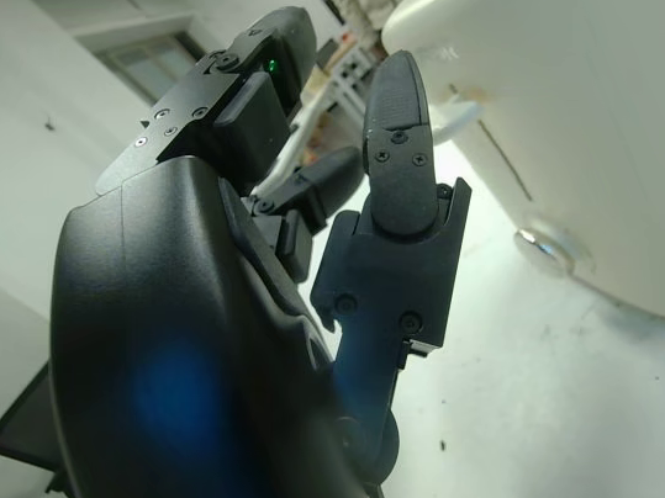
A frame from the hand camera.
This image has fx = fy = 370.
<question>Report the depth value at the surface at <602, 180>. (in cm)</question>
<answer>9.5 cm</answer>
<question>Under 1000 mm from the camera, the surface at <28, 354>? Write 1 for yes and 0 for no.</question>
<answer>0</answer>
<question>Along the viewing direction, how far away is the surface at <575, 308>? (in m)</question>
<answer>0.147 m</answer>
